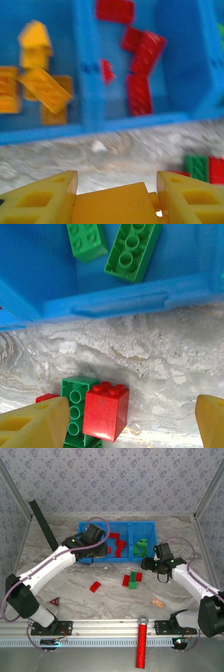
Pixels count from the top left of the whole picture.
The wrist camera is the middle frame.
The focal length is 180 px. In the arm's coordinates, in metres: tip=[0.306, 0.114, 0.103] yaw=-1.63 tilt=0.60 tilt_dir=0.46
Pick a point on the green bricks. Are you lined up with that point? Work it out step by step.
Green bricks: pixel (133, 247)
Spot straight below the gripper: (161, 378)
Error right in the image ≈ -0.015 m
Error up in the image ≈ 0.116 m
Image right, in the arm's axes = (cos(yaw), sin(yaw)) = (cos(-1.63), sin(-1.63)) = (-0.059, -0.998)
Image up, in the arm's axes = (-sin(yaw), cos(yaw)) = (0.998, -0.059)
Move = error right · image right + error up · image up = -0.015 · (-0.059, -0.998) + 0.116 · (0.998, -0.059) = (0.117, 0.008) m
New position = tip + move = (0.306, 0.114) + (0.117, 0.008) = (0.423, 0.122) m
Distance to move = √(0.117² + 0.008²) = 0.117 m
Lined up (within 0.02 m)? 0.117 ≥ 0.02, so no
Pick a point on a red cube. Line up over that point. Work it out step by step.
Red cube: pixel (106, 410)
Spot straight below the gripper: (161, 378)
Error right in the image ≈ -0.044 m
Error up in the image ≈ -0.025 m
Image right, in the arm's axes = (cos(yaw), sin(yaw)) = (cos(-1.63), sin(-1.63)) = (-0.059, -0.998)
Image up, in the arm's axes = (-sin(yaw), cos(yaw)) = (0.998, -0.059)
Move = error right · image right + error up · image up = -0.044 · (-0.059, -0.998) + (-0.025) · (0.998, -0.059) = (-0.022, 0.045) m
New position = tip + move = (0.306, 0.114) + (-0.022, 0.045) = (0.284, 0.159) m
Distance to move = √((-0.022)² + 0.045²) = 0.050 m
Lined up already (within 0.02 m)? 0.050 ≥ 0.02, so no
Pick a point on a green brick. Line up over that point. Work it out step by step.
Green brick: pixel (76, 410)
Spot straight below the gripper: (161, 378)
Error right in the image ≈ -0.082 m
Error up in the image ≈ -0.032 m
Image right, in the arm's axes = (cos(yaw), sin(yaw)) = (cos(-1.63), sin(-1.63)) = (-0.059, -0.998)
Image up, in the arm's axes = (-sin(yaw), cos(yaw)) = (0.998, -0.059)
Move = error right · image right + error up · image up = -0.082 · (-0.059, -0.998) + (-0.032) · (0.998, -0.059) = (-0.027, 0.084) m
New position = tip + move = (0.306, 0.114) + (-0.027, 0.084) = (0.279, 0.198) m
Distance to move = √((-0.027)² + 0.084²) = 0.088 m
Lined up already (within 0.02 m)? 0.088 ≥ 0.02, so no
